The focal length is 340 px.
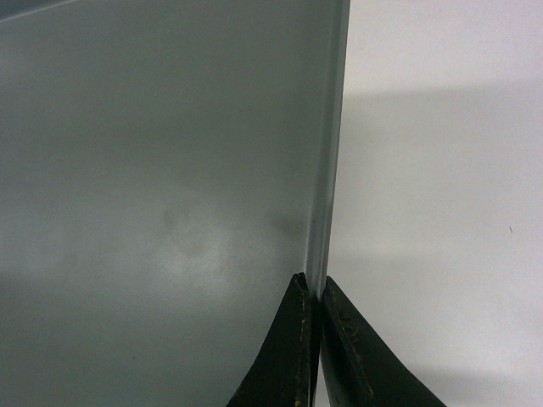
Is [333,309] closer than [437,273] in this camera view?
Yes

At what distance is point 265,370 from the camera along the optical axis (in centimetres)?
6.4

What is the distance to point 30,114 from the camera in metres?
0.182

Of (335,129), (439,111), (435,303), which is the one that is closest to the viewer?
(335,129)

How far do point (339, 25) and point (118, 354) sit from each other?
0.477 ft

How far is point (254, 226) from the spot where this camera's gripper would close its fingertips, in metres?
0.029

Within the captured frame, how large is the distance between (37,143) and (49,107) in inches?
0.82

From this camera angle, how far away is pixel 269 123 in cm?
12.6

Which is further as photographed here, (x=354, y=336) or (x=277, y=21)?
(x=277, y=21)

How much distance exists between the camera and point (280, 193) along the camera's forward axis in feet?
0.383

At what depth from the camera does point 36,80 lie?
187 mm

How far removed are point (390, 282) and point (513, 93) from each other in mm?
179

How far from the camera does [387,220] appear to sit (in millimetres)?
258

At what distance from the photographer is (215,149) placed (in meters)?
0.131

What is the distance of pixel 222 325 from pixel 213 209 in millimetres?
40

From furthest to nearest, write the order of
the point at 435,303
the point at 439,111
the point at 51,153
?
the point at 439,111 > the point at 435,303 > the point at 51,153

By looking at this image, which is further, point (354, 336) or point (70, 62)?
point (70, 62)

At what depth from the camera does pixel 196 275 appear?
4.72 inches

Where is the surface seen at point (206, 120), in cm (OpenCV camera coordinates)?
(-2.9, -3.6, 13.6)

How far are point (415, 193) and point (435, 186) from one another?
1.5 cm

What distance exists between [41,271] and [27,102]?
101 millimetres

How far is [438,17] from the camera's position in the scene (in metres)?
0.315

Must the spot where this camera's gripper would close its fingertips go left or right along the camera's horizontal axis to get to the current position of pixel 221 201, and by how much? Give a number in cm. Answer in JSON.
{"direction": "left", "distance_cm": 2.9}

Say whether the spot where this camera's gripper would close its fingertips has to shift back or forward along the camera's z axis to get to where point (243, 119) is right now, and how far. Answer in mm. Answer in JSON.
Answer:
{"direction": "forward", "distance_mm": 29}

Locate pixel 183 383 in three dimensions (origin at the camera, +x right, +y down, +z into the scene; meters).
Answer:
(-0.031, 0.058, 0.112)

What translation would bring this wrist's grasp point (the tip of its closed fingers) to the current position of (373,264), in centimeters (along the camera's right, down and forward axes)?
(6.1, 1.7, 14.7)

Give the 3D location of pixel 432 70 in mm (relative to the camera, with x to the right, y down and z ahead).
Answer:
(134, -121, 293)
